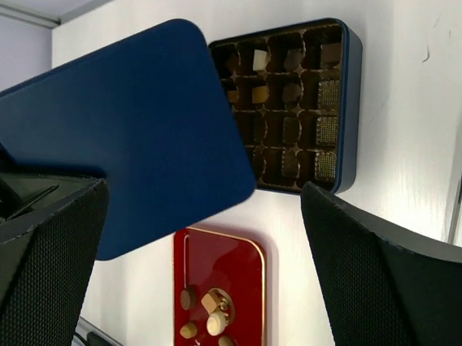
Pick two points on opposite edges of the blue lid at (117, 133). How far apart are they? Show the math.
True span ≈ 17.1 cm
Edges: (84, 56), (163, 236)
Apparent span = √((163 - 84)² + (236 - 56)²) = 197 px
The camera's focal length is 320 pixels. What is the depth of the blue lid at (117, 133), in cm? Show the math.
Depth = focal length × true span / apparent span = 320 × 17.1 / 197 = 27.8 cm
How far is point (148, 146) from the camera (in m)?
0.27
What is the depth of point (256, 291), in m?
0.43
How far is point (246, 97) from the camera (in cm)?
40.7
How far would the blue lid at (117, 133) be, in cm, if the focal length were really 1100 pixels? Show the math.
Depth = focal length × true span / apparent span = 1100 × 17.1 / 197 = 95.5 cm
